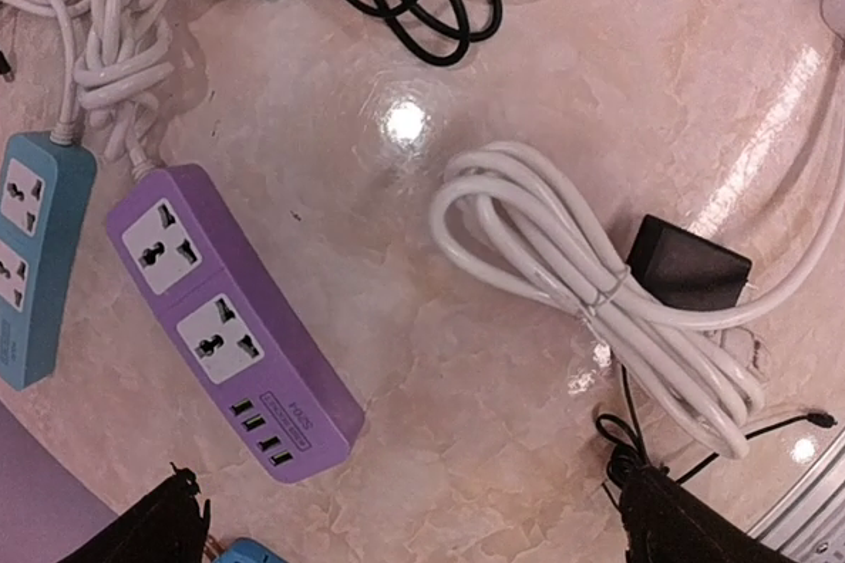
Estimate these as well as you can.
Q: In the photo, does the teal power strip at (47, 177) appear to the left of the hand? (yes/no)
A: Yes.
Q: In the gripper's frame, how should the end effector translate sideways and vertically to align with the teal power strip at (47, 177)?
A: It's 18.2 cm to the left and 3.1 cm up.
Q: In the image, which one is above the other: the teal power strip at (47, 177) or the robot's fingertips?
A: The teal power strip at (47, 177) appears above the robot's fingertips in the image.
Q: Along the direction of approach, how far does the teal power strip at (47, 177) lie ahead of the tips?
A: Roughly 14.5 cm ahead of the tips.
